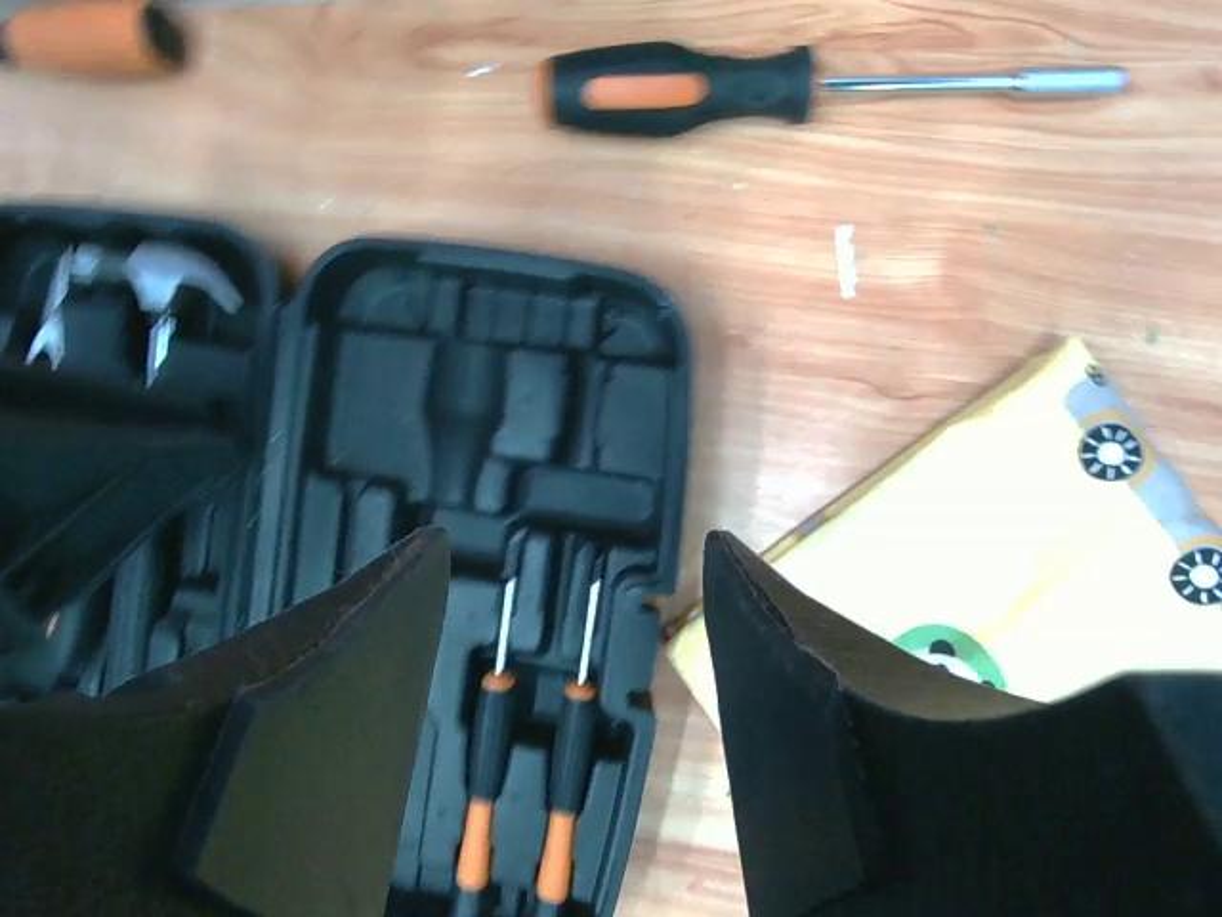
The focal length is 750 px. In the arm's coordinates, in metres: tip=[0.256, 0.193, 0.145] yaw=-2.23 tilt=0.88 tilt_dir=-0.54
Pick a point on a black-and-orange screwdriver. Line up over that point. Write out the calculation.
Black-and-orange screwdriver: at (678, 90)
Going straight down, the gripper lands at: (632, 510)
Error right in the image ≈ 0.017 m
Error up in the image ≈ 0.142 m
Image right, in the arm's axes = (cos(yaw), sin(yaw)) = (cos(-2.23), sin(-2.23)) = (-0.612, -0.790)
Image up, in the arm's axes = (-sin(yaw), cos(yaw)) = (0.790, -0.612)
Move = error right × image right + error up × image up = 0.017 × (-0.612, -0.790) + 0.142 × (0.790, -0.612) = (0.102, -0.100) m
New position = tip + move = (0.256, 0.193) + (0.102, -0.100) = (0.358, 0.093) m
Distance to move = √(0.102² + (-0.100)²) = 0.143 m
Lined up before moving (within 0.02 m)? 0.143 ≥ 0.02, so no
